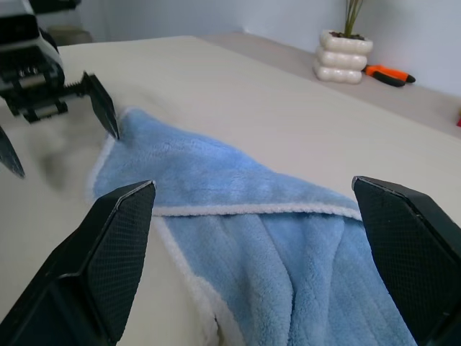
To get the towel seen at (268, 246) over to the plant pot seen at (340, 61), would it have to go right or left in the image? Right
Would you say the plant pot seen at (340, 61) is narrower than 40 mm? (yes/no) No
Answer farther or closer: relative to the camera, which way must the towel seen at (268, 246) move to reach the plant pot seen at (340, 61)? Farther
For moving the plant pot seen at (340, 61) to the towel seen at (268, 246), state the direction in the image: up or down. Down
